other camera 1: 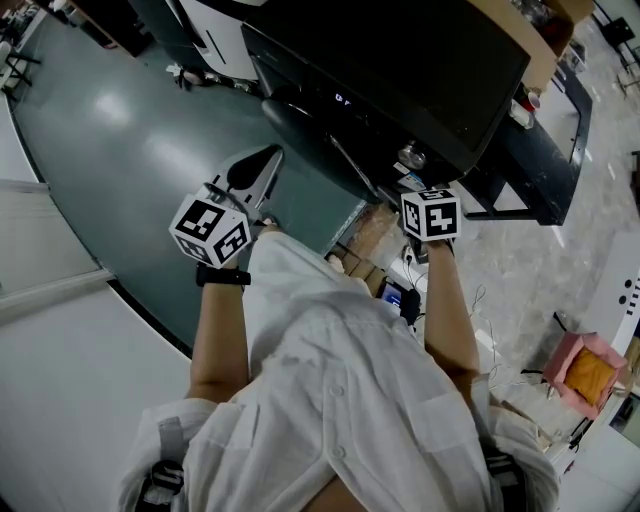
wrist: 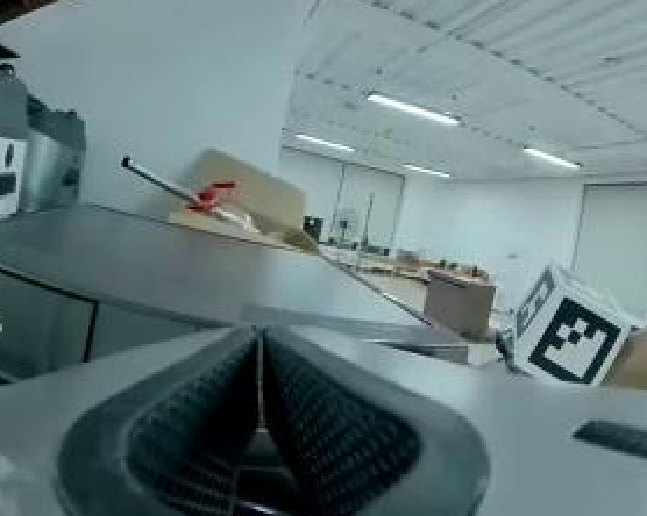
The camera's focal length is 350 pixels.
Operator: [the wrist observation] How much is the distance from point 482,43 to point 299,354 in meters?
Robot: Approximately 3.19 metres
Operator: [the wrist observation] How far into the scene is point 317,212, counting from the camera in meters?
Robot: Approximately 5.39 metres
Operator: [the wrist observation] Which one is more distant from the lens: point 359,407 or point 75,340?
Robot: Point 75,340
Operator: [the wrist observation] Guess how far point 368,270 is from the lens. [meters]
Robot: Approximately 5.38 metres
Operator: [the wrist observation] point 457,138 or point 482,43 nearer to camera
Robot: Point 482,43
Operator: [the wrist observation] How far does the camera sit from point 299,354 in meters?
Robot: Approximately 0.10 metres
